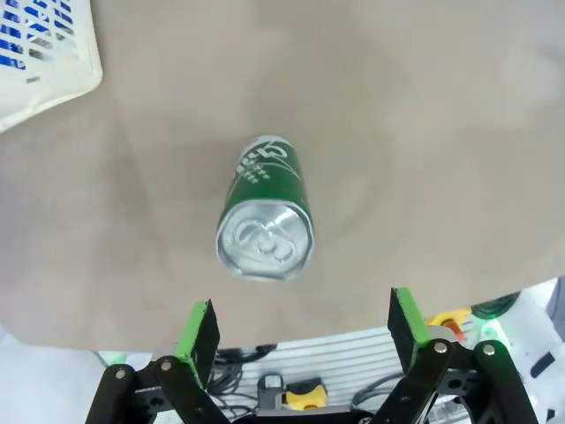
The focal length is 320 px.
Between the basket located at <44, 62> and the surface at <259, 68>, what's closest to the camera? Answer: basket located at <44, 62>
What distance is the surface at <270, 311> from the camera at? (Unit: cm) Roughly is fine. Answer: 36
Check whether the distance from the camera to the can located at <266, 213> exceeds 10 centimeters. Return a boolean. Answer: True
I'm wondering how far the can located at <266, 213> is from the surface at <94, 379>. (Unit: cm) Roughly is fine. Answer: 189
Checking: how far is the surface at <333, 210> from my camera right now? (Unit: cm) Roughly is fine. Answer: 30
How much distance separates the camera from the surface at <365, 162>? (Unit: cm) Roughly is fine. Answer: 28
The surface at <300, 20> is how far from the camera? (Unit: cm) Roughly is fine. Answer: 22
